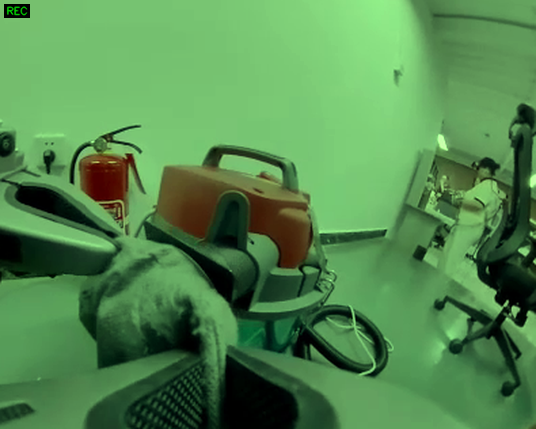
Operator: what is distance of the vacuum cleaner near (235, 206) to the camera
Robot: 0.161 metres.
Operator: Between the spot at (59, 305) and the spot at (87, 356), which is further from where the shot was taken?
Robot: The spot at (59, 305).
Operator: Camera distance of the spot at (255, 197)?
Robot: 0.179 metres.
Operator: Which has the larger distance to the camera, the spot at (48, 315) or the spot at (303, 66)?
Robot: The spot at (303, 66).
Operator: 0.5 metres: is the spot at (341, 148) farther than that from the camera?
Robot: Yes.
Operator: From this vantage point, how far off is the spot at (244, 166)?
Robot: 0.752 metres.
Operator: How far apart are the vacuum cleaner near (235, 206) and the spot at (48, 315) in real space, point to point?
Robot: 0.635 metres.
